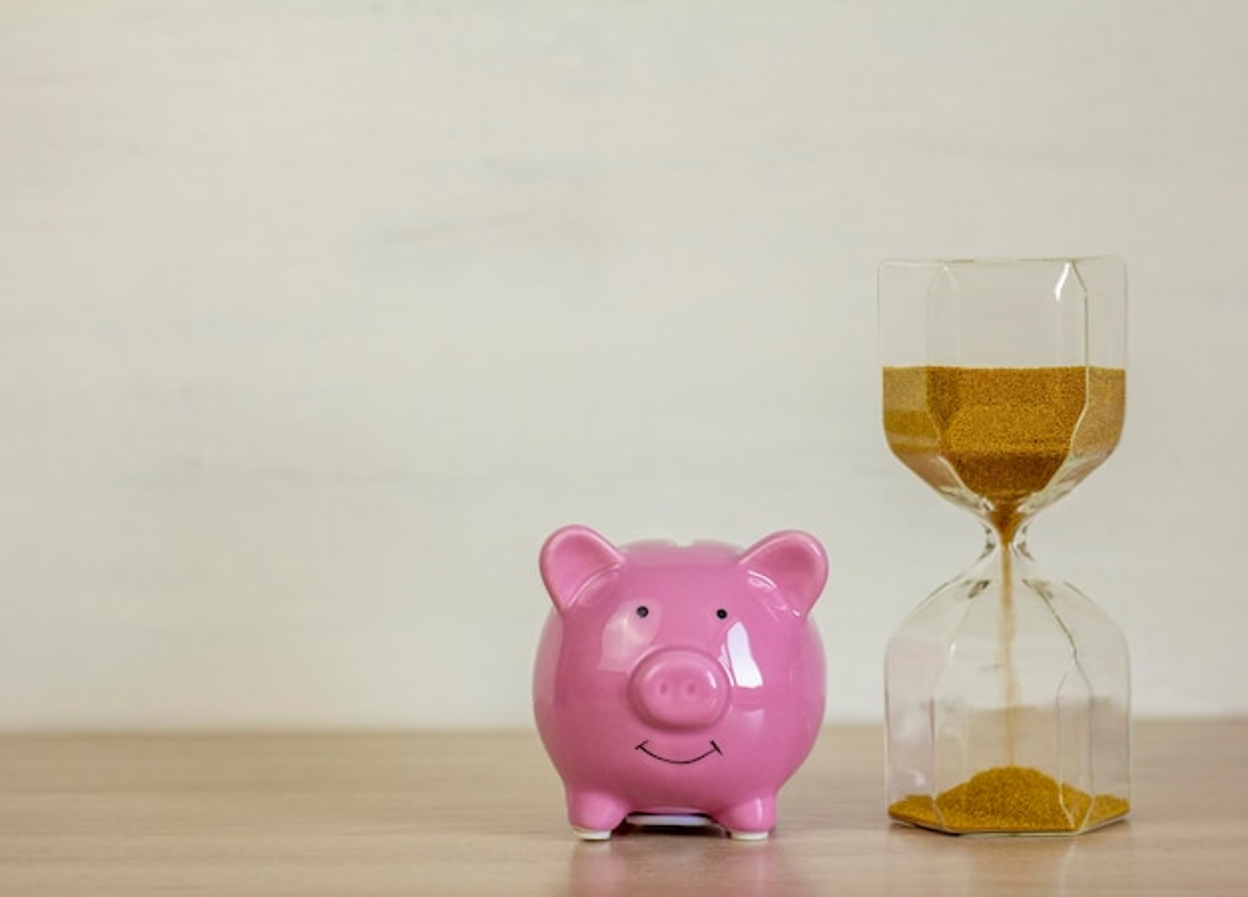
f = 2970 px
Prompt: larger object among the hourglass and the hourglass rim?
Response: the hourglass

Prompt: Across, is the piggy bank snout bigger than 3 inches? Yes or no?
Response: no

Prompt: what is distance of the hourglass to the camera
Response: 37.2 inches

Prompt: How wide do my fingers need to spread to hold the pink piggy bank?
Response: 3.5 inches

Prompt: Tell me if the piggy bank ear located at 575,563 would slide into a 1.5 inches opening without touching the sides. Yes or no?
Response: yes

